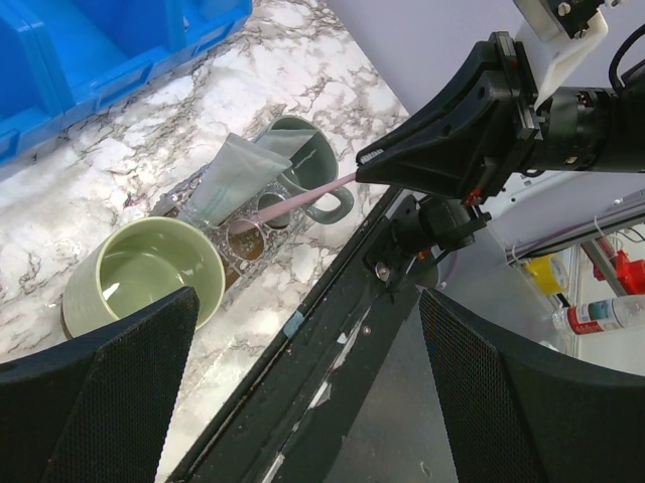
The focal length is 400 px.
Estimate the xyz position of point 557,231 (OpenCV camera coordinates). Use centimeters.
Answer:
(47.7, -3.0, 80.6)

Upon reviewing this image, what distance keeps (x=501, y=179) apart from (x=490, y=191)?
0.015m

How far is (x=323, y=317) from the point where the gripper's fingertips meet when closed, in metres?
0.358

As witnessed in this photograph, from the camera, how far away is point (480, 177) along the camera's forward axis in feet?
0.904

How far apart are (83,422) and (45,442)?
0.034 feet

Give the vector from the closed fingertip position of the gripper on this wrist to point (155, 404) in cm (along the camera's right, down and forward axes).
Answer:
(-4.2, 2.7, -3.6)

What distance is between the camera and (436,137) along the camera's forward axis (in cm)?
26.4

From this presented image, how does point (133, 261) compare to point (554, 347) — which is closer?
point (133, 261)

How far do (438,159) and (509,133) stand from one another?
5.1cm

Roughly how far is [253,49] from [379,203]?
30.5 cm

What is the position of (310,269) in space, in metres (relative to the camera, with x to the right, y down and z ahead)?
(-0.019, 0.029, 0.514)

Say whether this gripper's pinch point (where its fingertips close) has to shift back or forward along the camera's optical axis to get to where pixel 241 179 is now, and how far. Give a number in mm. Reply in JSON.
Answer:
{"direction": "forward", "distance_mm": 144}

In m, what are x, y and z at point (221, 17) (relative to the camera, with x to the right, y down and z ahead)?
(-0.131, -0.286, 0.488)

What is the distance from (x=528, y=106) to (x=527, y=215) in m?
0.663

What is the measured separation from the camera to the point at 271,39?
24.46 inches

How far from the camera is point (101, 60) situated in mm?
422

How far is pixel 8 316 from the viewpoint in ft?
1.003

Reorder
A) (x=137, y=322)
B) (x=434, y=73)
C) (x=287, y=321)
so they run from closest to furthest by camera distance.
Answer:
(x=137, y=322) < (x=287, y=321) < (x=434, y=73)

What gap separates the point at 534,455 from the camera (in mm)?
69

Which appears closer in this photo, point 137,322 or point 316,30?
point 137,322

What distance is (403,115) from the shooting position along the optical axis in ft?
2.632

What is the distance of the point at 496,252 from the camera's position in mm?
847

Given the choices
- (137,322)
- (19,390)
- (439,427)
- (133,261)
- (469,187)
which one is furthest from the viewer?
(439,427)

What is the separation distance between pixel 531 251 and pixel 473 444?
85.1cm

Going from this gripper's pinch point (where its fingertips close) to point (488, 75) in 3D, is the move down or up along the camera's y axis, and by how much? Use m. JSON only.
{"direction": "up", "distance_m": 0.120}

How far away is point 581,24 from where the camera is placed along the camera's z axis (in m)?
0.193

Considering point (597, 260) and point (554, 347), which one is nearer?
point (554, 347)
